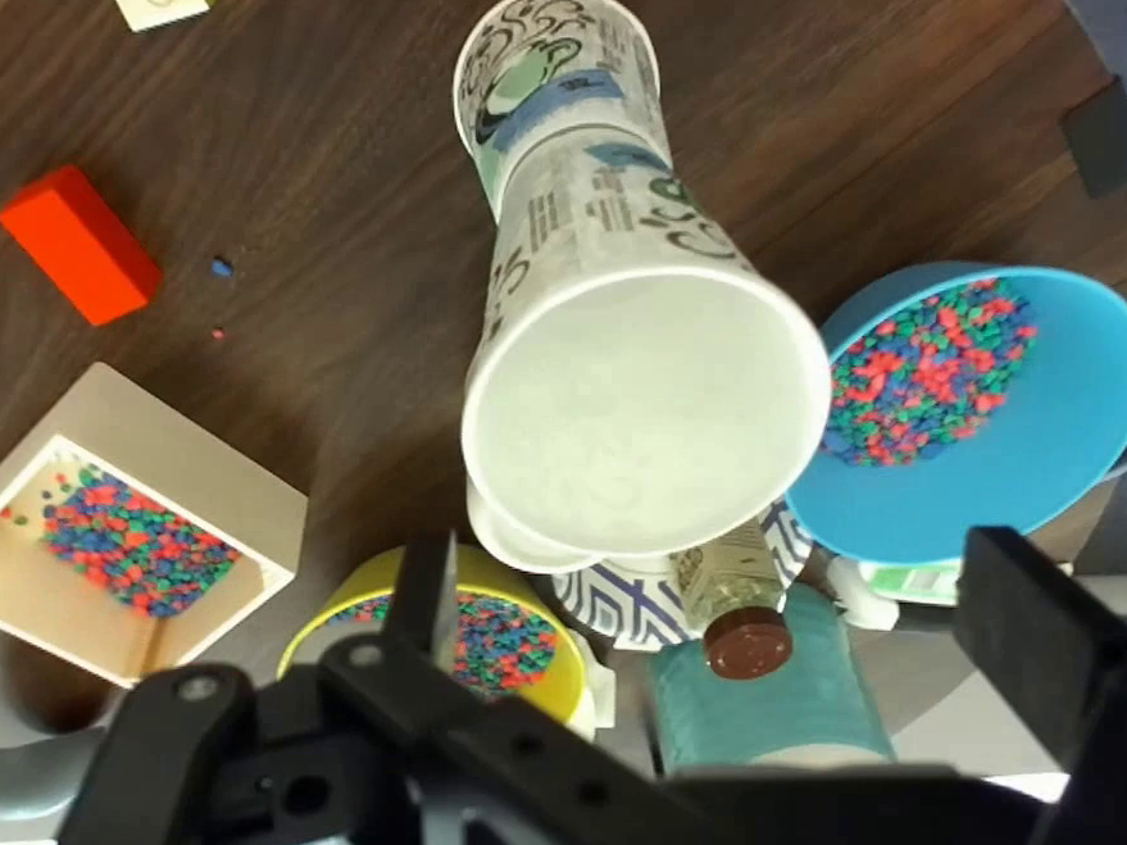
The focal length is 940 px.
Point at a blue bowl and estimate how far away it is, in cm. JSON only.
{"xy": [891, 514], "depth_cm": 54.6}
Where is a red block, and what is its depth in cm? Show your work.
Location: (59, 219)
Opposite edges: (49, 276), (119, 218)
Span in the image = √((119 - 49)² + (276 - 218)²) = 91 px
True span ≈ 3.9 cm
Depth = focal length · true span / span in the image = 940 · 3.9 / 91 = 40.3 cm
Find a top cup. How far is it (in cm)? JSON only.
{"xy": [555, 66], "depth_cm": 33.7}
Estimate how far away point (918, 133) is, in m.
0.432
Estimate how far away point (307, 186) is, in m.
0.421
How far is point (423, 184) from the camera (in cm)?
42.5
